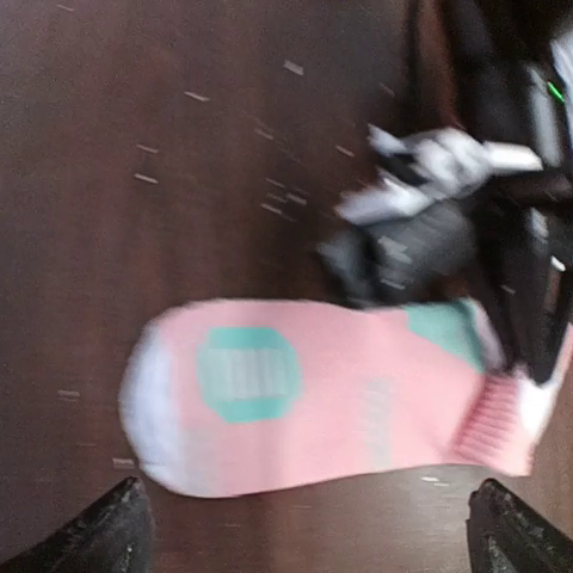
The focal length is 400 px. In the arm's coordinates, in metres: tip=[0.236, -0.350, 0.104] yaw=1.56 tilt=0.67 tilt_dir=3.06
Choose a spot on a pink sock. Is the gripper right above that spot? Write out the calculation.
Pink sock: at (250, 396)
Going straight down, the gripper lands at: (299, 452)
Error right in the image ≈ -0.025 m
Error up in the image ≈ 0.028 m
Image right, in the arm's axes = (cos(yaw), sin(yaw)) = (cos(1.56), sin(1.56)) = (0.011, 1.000)
Image up, in the arm's axes = (-sin(yaw), cos(yaw)) = (-1.000, 0.011)
Move = error right × image right + error up × image up = -0.025 × (0.011, 1.000) + 0.028 × (-1.000, 0.011) = (-0.028, -0.025) m
Target = tip + move = (0.236, -0.350) + (-0.028, -0.025) = (0.208, -0.375) m
Length of the move = √((-0.028)² + (-0.025)²) = 0.038 m
Lined up (within 0.02 m)? 0.038 ≥ 0.02, so no
